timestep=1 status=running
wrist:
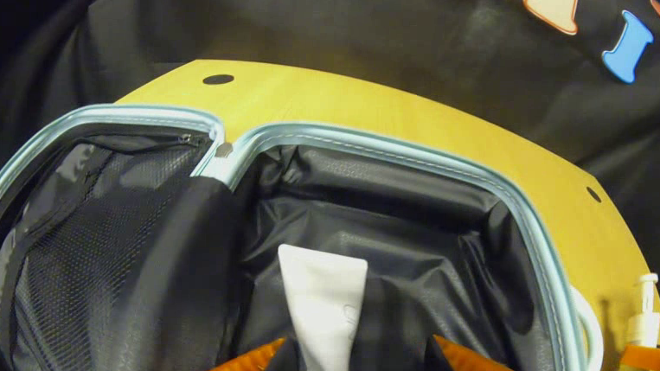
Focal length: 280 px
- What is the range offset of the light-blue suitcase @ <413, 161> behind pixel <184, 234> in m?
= 0.089
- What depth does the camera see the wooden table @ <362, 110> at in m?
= 0.420
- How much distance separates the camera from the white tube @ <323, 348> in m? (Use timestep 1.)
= 0.125
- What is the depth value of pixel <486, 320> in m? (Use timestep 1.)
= 0.161
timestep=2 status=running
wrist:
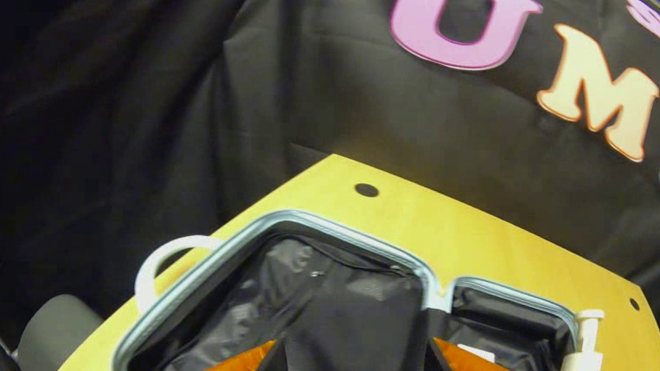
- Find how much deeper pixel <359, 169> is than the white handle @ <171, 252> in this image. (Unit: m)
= 0.448
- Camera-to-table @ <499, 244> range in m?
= 0.504
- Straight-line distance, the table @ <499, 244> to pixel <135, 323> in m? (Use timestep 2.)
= 0.634
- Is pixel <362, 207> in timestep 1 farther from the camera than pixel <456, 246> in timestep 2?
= No.
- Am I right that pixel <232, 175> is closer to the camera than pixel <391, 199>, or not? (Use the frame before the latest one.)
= Yes.
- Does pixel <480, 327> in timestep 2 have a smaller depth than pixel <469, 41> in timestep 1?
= Yes.
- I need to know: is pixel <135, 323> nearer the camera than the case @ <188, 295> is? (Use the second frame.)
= Yes.
